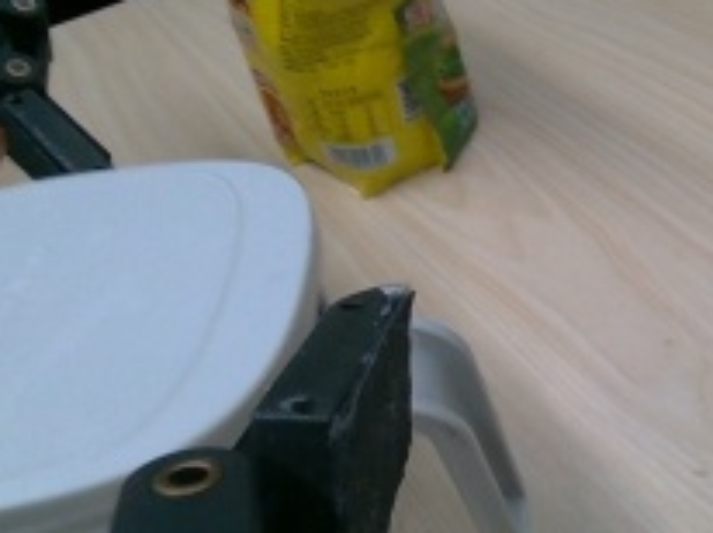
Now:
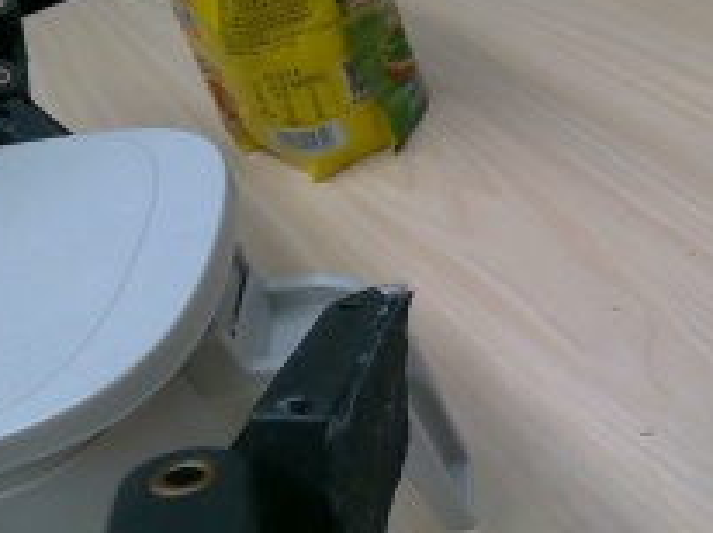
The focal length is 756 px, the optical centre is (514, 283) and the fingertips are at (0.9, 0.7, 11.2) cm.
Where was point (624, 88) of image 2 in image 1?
[677, 114]
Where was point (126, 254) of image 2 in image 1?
[215, 296]
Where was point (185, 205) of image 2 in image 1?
[273, 243]
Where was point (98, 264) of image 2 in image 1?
[188, 306]
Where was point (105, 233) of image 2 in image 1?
[193, 273]
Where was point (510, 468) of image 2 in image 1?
[563, 504]
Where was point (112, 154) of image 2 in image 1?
[196, 188]
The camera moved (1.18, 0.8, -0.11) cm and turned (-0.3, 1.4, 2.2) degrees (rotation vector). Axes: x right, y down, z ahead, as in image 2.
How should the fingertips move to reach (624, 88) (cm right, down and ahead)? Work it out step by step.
Same point in image 1: (677, 114)
Lens distortion: small
Without the rotation = (677, 114) rotated by (0.3, -1.4, -2.2) degrees = (651, 105)
Parallax in x = 651 - 624 = 27 px
Pixels from centre = 651 - 514 = 137 px
Depth = (focal length * move right - pixels from centre * move ahead) / parallax = (756 * 1.18 - 137 * (-0.11)) / 27 = (892.08 - (-15.07)) / 27 = 907.15 / 27 = 33.6 cm
Right of the camera = (x - centre x) * depth / focal length = (624 - 514) * 33.6 / 756 = 4.9 cm
Down from the camera = (y - centre y) * depth / focal length = (88 - 283) * 33.6 / 756 = -8.7 cm
From the fingertips = (right, down, depth) - fingertips = (4.9, -8.7, 33.6) - (0.9, 0.7, 11.2) = (4.0, -9.4, 22.4) cm
Between the fingers? no
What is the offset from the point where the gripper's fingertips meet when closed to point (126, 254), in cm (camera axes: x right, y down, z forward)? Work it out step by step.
Same point in image 1: (215, 296)
Lens distortion: small
Without the rotation = (215, 296) rotated by (0.3, -1.4, -2.2) degrees = (194, 304)
Parallax in x = 194 - 126 = 68 px
Pixels from centre = 194 - 514 = -320 px
Depth = (focal length * move right - pixels from centre * move ahead) / parallax = (756 * 1.18 - (-320) * (-0.11)) / 68 = (892.08 - 35.2) / 68 = 856.88 / 68 = 12.6 cm
Right of the camera = (x - centre x) * depth / focal length = (126 - 514) * 12.6 / 756 = -6.5 cm
Down from the camera = (y - centre y) * depth / focal length = (254 - 283) * 12.6 / 756 = -0.5 cm
From the fingertips = (right, down, depth) - fingertips = (-6.5, -0.5, 12.6) - (0.9, 0.7, 11.2) = (-7.4, -1.2, 1.4) cm
Between the fingers? no
